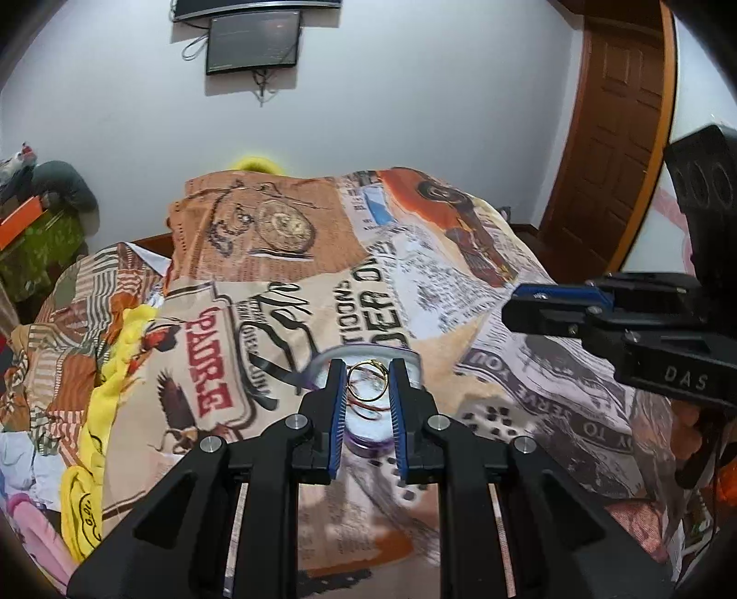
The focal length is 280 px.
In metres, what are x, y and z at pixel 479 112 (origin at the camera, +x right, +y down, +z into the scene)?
(0.649, -1.087, 1.319)

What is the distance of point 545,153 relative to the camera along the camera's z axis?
5.379 feet

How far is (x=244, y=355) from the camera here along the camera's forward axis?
0.257m

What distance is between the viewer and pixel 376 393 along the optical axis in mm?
235

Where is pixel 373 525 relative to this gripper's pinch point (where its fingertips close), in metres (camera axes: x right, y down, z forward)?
(0.004, 0.130, 0.025)

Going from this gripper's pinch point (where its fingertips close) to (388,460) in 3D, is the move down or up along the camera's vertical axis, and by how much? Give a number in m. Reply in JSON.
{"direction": "down", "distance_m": 0.100}

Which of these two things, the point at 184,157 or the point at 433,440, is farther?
the point at 184,157

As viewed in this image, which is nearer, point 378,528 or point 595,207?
point 378,528

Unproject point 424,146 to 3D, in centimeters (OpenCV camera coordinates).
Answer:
(30.4, -83.1, 138.4)

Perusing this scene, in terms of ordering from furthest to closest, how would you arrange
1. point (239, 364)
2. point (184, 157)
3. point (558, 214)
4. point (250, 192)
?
1. point (558, 214)
2. point (184, 157)
3. point (250, 192)
4. point (239, 364)

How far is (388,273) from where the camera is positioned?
39.6cm

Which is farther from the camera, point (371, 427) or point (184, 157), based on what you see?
point (184, 157)

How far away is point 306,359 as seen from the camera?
0.275m

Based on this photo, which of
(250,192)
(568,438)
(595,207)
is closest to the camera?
(568,438)

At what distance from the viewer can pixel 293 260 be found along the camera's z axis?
49.7 cm

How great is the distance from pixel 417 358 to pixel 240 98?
1309 mm

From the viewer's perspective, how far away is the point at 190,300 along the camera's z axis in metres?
0.388

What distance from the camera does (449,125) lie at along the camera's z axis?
1333mm

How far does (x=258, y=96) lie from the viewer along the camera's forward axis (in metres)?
0.957

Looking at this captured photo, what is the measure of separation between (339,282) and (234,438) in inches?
9.00

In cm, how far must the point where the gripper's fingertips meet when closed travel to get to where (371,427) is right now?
10.4

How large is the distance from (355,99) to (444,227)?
96.0cm

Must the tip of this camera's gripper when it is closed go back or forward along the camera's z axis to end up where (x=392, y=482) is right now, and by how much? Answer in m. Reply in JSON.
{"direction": "forward", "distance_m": 0.057}

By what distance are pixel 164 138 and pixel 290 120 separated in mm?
618

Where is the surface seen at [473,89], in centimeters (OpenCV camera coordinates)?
(59.2, -118.2, 120.9)

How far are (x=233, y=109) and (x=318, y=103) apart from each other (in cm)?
39.9

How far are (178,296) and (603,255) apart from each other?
218.2 centimetres
